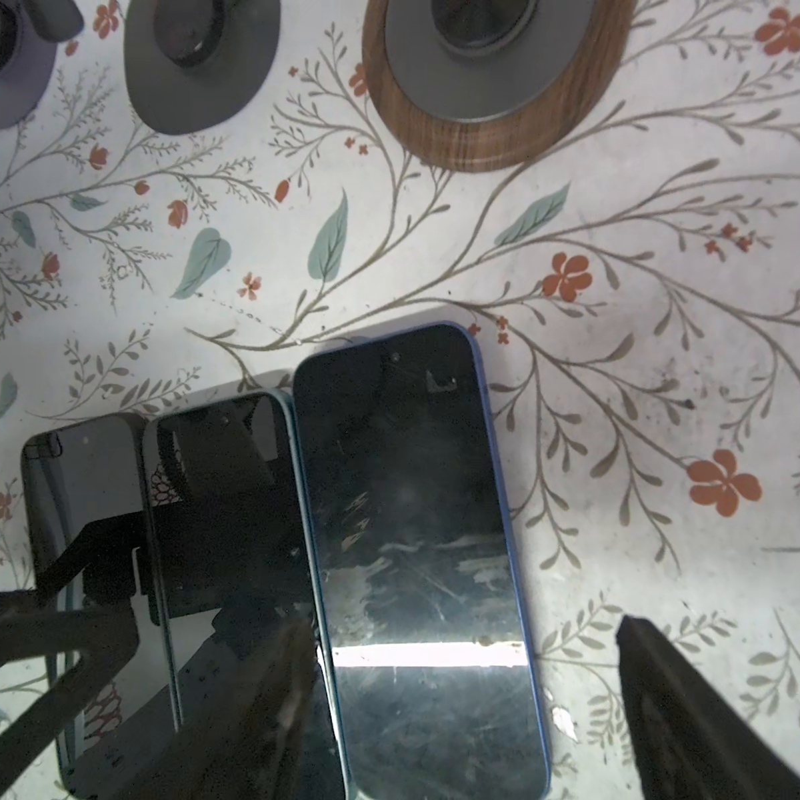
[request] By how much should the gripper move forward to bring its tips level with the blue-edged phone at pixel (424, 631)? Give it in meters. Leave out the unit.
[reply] 0.039
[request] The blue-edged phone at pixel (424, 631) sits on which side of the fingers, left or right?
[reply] left
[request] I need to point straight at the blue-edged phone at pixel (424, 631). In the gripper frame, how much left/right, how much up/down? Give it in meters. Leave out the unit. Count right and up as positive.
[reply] (-0.015, -0.047)
